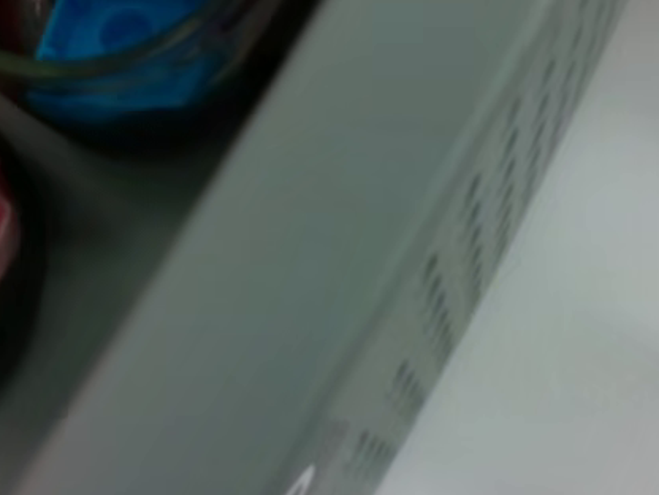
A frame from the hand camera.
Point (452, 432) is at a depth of 19.3 cm.
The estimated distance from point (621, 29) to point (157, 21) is 9.8 cm.
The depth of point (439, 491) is 19.1 cm.
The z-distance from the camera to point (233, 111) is 20.0 cm.
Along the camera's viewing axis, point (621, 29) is 20.6 cm out.
